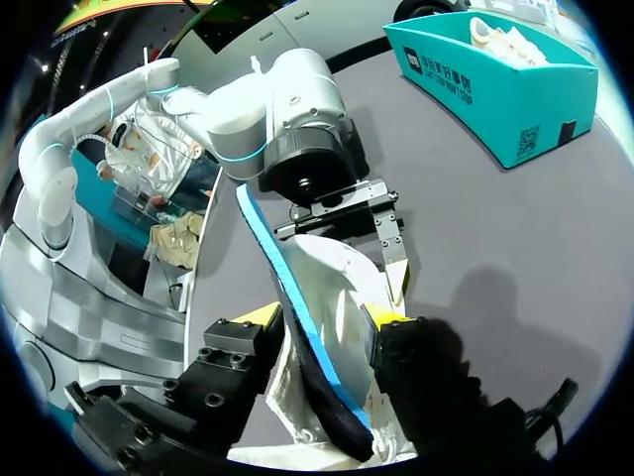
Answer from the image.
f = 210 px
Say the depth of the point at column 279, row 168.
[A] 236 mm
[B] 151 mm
B
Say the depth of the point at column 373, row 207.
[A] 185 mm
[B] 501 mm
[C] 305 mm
A
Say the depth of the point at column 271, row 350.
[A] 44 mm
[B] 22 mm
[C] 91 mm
C
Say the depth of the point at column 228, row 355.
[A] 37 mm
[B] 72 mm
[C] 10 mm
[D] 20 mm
B
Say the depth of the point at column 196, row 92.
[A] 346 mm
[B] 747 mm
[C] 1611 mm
A
